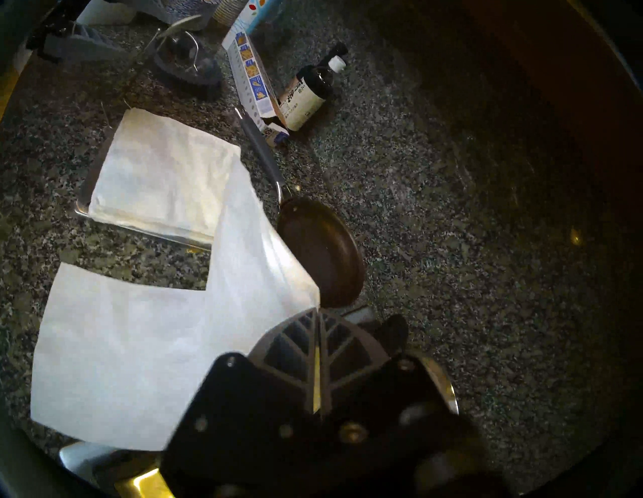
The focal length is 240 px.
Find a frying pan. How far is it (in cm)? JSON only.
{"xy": [313, 232], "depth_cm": 47.3}
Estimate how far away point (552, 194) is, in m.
0.32
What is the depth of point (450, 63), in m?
0.39
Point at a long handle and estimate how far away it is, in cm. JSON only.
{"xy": [262, 149], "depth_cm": 39.9}
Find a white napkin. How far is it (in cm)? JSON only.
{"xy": [166, 170], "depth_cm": 28.4}
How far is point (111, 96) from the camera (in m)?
0.30
